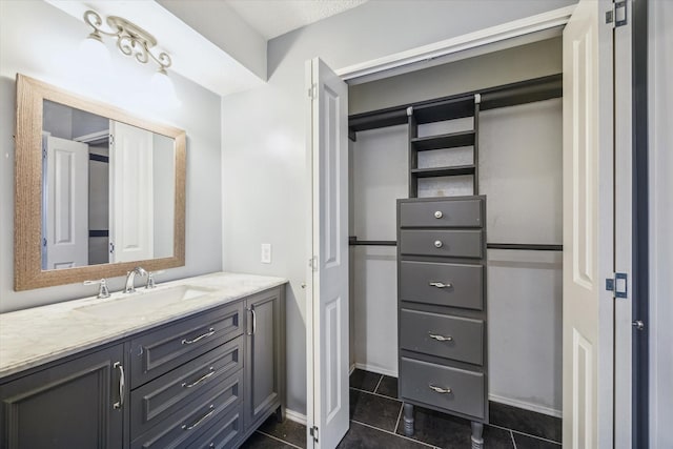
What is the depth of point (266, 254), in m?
1.882
